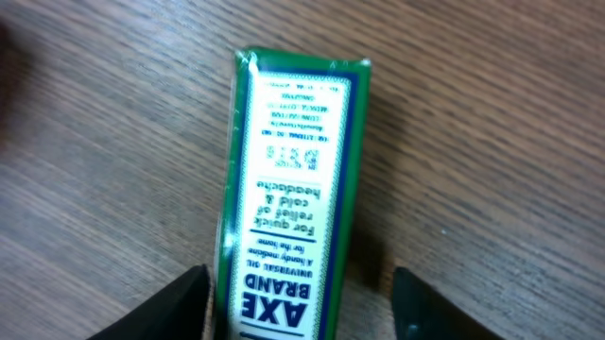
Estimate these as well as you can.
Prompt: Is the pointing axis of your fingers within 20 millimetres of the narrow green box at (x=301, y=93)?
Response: No.

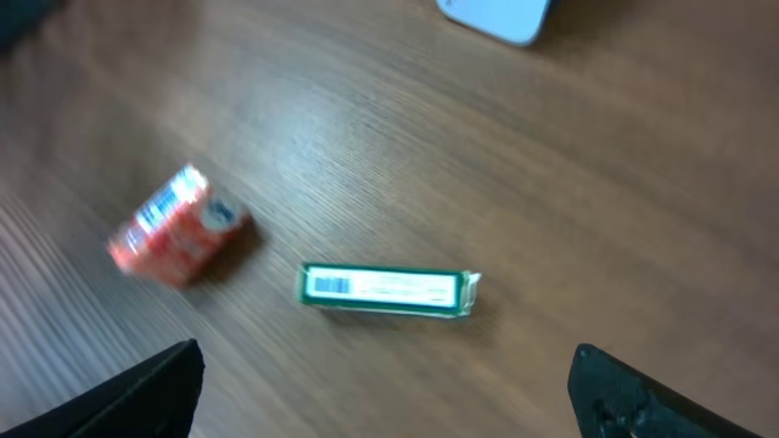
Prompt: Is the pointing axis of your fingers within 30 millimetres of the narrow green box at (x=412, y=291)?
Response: No.

